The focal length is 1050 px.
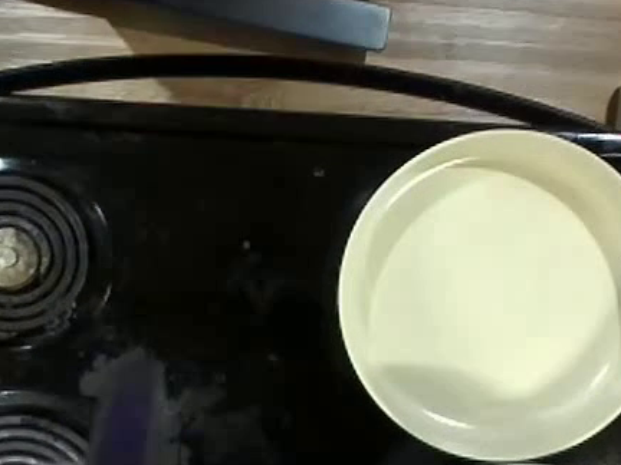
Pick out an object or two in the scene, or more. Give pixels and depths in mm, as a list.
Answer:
- round cream frying pan [500,289]: 970 mm
- black coil-burner stove [222,203]: 966 mm

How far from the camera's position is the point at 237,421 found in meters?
0.97

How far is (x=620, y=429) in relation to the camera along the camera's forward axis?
995mm

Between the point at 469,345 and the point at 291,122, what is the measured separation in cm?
26.1

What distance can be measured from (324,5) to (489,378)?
3.164 ft

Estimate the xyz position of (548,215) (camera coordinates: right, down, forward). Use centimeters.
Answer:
(21.4, -1.4, 96.9)

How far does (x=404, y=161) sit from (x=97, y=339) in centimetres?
32.7

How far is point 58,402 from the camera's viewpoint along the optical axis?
94.9 centimetres

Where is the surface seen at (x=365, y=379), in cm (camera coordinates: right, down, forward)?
(4.7, 12.8, 91.0)

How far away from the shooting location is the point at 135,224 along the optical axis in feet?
3.14

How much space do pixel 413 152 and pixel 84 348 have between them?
0.35 meters

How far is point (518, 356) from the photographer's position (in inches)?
38.20

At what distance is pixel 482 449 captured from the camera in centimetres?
92.3

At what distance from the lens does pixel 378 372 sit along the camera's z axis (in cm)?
93.5

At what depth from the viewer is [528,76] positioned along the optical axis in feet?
6.22
